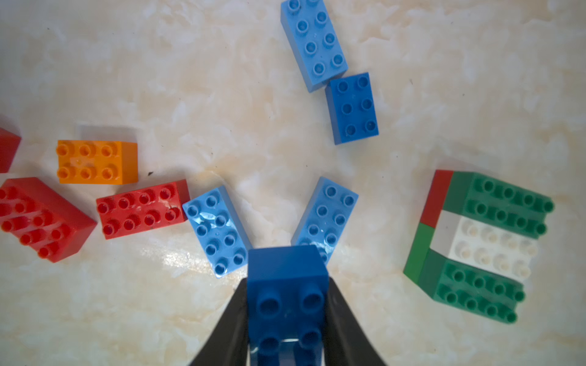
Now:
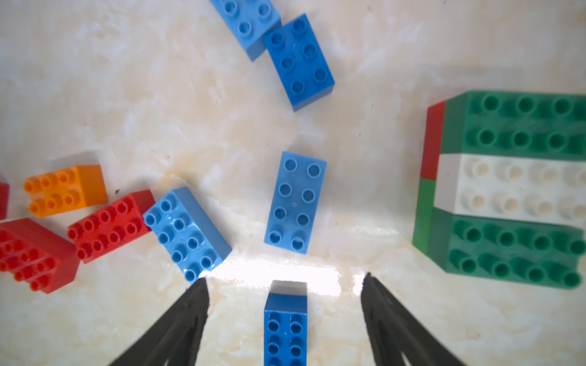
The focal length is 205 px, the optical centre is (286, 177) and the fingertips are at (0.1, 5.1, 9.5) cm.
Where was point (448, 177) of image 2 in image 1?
[447, 229]
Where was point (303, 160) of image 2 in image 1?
[342, 190]
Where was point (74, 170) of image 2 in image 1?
[117, 145]
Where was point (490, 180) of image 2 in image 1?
[477, 239]
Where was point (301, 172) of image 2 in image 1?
[338, 199]
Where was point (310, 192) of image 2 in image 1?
[342, 217]
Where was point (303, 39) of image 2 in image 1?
[363, 93]
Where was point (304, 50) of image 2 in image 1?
[362, 102]
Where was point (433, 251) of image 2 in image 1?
[424, 282]
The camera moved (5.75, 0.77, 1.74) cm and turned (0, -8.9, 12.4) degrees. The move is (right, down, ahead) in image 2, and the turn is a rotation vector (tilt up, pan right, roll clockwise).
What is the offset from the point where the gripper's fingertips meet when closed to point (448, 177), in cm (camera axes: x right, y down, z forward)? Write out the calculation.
Same point in image 1: (447, 229)
Lens distortion: small
Without the rotation = (447, 229) rotated by (0, 8.9, -12.4) degrees = (515, 192)
Disparity in x = 515 - 448 = 67 px
Pixels from centre = 515 - 286 = 229 px
Depth = (focal length · move right - pixels from centre · move ahead) / disparity = (205 · 5.75 - 229 · 1.74) / 67 = (1178.75 - 398.46) / 67 = 780.29 / 67 = 11.6 cm
Right of the camera = (x - centre x) · depth / focal length = (448 - 286) · 11.6 / 205 = 9.2 cm
Down from the camera = (y - centre y) · depth / focal length = (177 - 177) · 11.6 / 205 = 0.0 cm
From the fingertips = (right, down, depth) - fingertips = (9.2, 0.0, 11.6) - (0.1, 5.1, 9.5) = (9.1, -5.1, 2.1) cm
Would the fingertips close on that exact spot? no
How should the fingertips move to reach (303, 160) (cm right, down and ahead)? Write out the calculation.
Same point in image 1: (342, 190)
Lens distortion: small
Without the rotation = (342, 190) rotated by (0, 8.9, -12.4) degrees = (379, 174)
Disparity in x = 379 - 303 = 76 px
Pixels from centre = 379 - 286 = 93 px
Depth = (focal length · move right - pixels from centre · move ahead) / disparity = (205 · 5.75 - 93 · 1.74) / 76 = (1178.75 - 161.82) / 76 = 1016.93 / 76 = 13.4 cm
Right of the camera = (x - centre x) · depth / focal length = (303 - 286) · 13.4 / 205 = 1.1 cm
Down from the camera = (y - centre y) · depth / focal length = (160 - 177) · 13.4 / 205 = -1.1 cm
From the fingertips = (right, down, depth) - fingertips = (1.1, -1.1, 13.4) - (0.1, 5.1, 9.5) = (1.0, -6.2, 3.9) cm
Would the fingertips close on that exact spot? no
